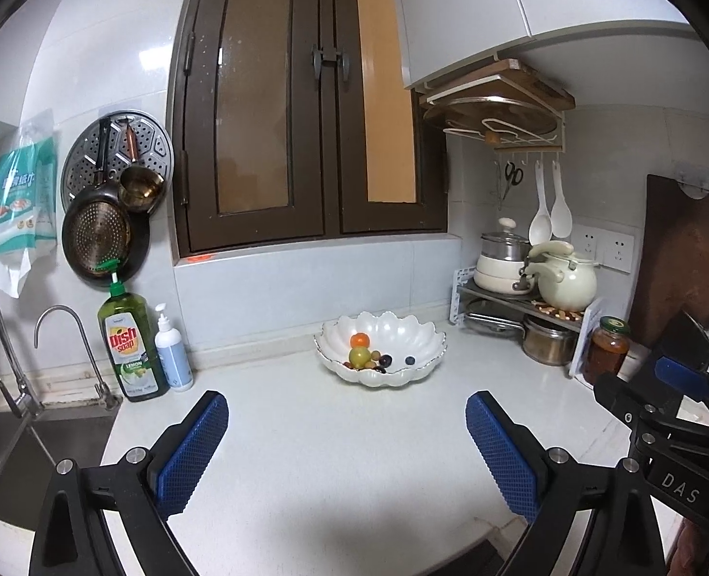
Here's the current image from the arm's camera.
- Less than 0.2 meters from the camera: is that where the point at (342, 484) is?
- no
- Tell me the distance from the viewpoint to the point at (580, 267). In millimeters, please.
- roughly 528 millimeters
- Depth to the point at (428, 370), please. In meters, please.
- roughly 0.538 meters
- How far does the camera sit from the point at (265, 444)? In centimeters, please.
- roughly 40.9 centimeters
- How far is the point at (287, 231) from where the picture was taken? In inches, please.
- roughly 28.1 inches
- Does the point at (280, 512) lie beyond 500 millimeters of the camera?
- no
